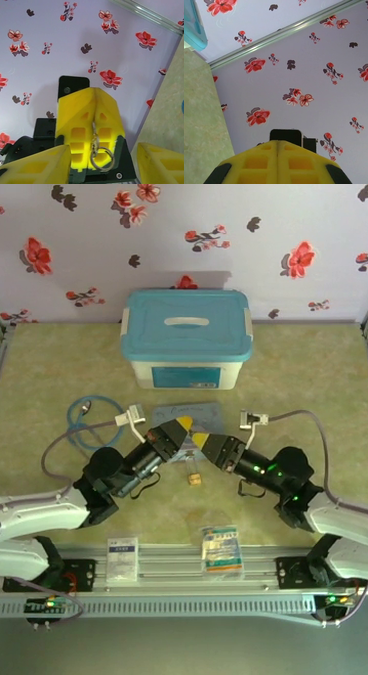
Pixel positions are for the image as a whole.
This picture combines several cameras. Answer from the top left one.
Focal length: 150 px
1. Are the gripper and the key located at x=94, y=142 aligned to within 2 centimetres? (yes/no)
yes
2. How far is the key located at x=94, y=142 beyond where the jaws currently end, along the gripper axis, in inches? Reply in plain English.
The along-axis distance from the fingertips to the key located at x=94, y=142 works out to 0.5 inches.
